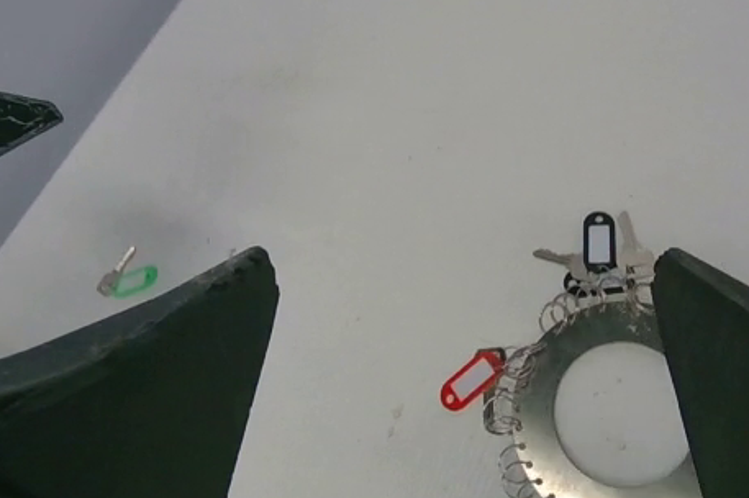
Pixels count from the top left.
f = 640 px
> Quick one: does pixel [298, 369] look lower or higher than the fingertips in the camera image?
lower
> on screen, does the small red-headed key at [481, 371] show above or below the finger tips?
below
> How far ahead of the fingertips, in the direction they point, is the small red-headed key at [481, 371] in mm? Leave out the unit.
97
